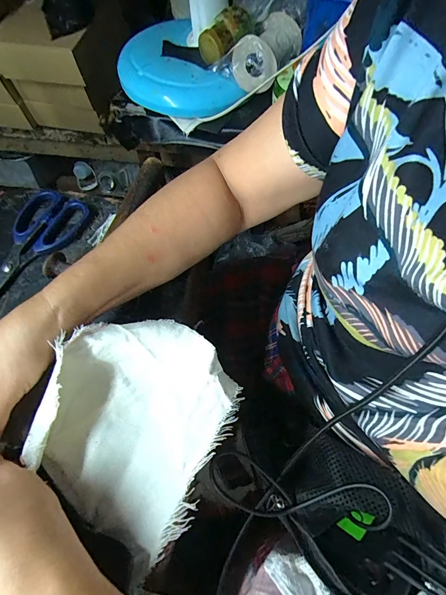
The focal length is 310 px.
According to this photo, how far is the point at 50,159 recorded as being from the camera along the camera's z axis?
1.035m

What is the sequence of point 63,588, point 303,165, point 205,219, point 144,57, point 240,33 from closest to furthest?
point 63,588, point 303,165, point 205,219, point 240,33, point 144,57

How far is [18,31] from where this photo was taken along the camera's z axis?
2.390 feet

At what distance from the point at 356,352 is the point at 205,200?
0.194m

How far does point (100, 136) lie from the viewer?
897mm

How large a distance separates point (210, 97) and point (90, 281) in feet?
1.642

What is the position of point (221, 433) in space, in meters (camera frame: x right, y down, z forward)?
(-0.001, 0.099, 0.232)

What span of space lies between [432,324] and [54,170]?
1246mm

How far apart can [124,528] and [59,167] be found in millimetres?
1179

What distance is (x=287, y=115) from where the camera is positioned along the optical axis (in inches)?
9.20

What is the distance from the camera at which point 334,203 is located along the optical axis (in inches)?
9.49

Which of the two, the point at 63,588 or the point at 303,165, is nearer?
the point at 63,588

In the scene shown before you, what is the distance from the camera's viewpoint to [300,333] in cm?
35.1

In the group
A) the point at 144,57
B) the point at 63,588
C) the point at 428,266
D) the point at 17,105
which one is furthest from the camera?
the point at 17,105

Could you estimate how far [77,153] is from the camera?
0.958m

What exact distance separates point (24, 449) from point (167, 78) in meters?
0.632

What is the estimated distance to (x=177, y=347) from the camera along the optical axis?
0.864ft

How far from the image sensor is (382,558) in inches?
10.68

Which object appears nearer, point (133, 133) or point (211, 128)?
point (211, 128)

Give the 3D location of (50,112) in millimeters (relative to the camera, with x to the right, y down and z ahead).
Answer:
(-468, -505, 845)

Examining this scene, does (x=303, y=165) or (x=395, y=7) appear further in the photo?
(x=303, y=165)

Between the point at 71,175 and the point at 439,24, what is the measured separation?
1.237 m

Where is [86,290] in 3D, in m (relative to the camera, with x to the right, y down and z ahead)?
(-0.108, -0.006, 0.249)
